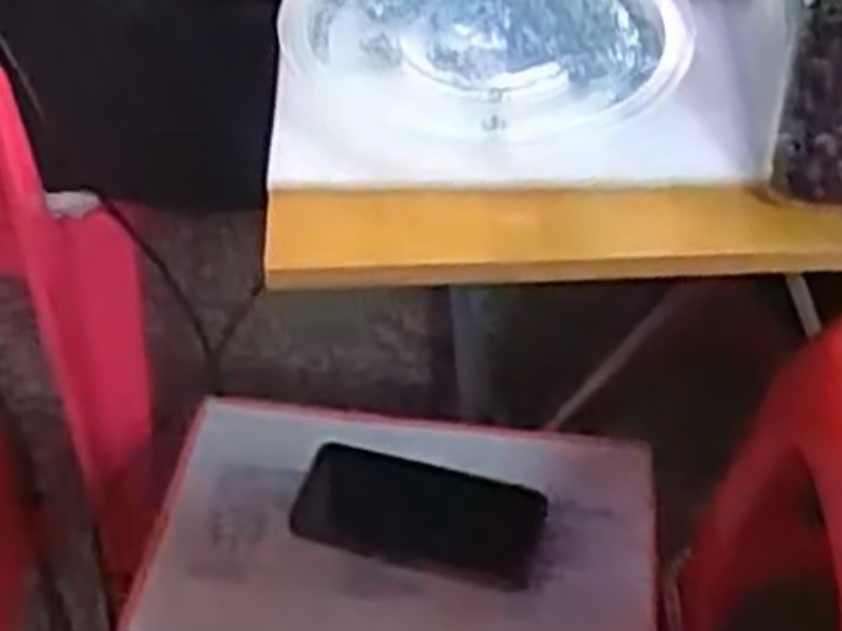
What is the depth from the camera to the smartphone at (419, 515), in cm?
90.5
